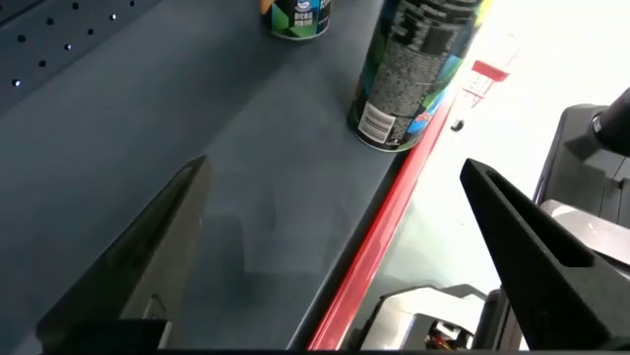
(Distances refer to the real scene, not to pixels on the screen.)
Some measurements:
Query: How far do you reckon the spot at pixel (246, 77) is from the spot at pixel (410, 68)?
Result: approx 14.9 cm
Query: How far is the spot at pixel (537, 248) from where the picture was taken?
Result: Approximately 8.5 cm.
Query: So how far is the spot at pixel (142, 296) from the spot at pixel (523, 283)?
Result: Estimated: 10.0 cm.
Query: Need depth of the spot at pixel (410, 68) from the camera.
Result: 19.7 cm.
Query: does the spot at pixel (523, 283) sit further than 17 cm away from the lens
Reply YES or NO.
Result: NO
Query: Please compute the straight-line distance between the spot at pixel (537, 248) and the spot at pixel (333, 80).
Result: Straight line: 23.3 cm.
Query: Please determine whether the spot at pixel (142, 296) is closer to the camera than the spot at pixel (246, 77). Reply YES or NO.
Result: YES
